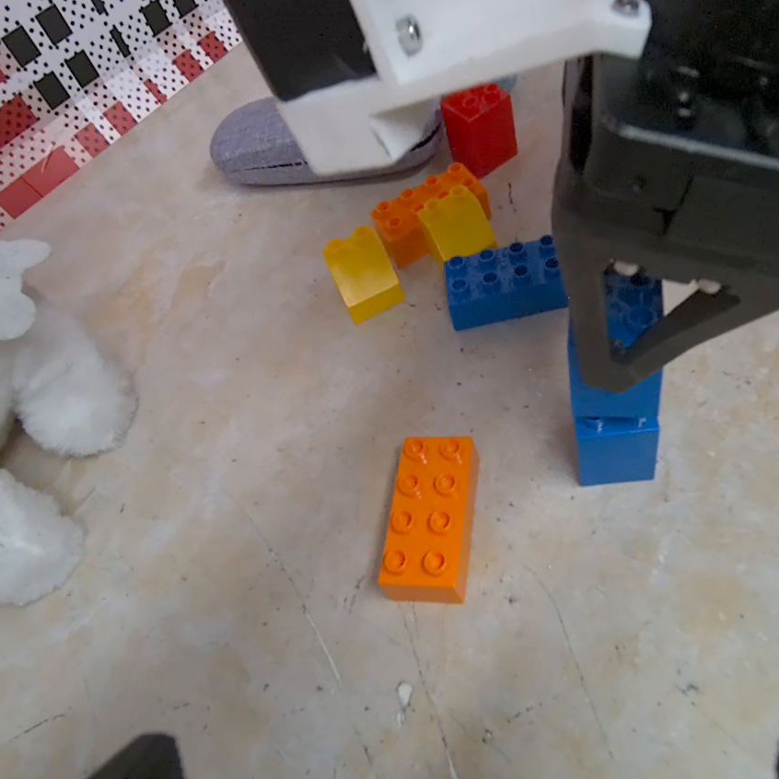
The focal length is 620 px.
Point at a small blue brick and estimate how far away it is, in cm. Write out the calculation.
Pixel: (502, 284)
Endpoints: (495, 249), (511, 319)
Size in pixels = √((511 − 495)² + (319 − 249)²) = 72 px
Physical size ≈ 3.6 cm
Distance from the camera = focal length × physical size / size in pixels = 620 × 3.6 / 72 = 31.0 cm
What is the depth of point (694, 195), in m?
0.12
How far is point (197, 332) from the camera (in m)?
0.36
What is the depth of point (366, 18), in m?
0.13
